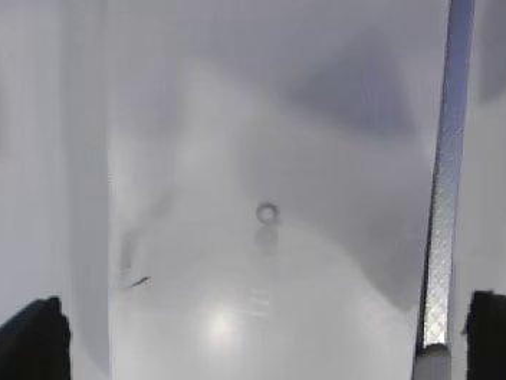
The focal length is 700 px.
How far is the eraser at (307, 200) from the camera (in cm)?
13.0
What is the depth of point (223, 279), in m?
0.135
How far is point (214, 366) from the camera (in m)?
0.141
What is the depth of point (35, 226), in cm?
17.1
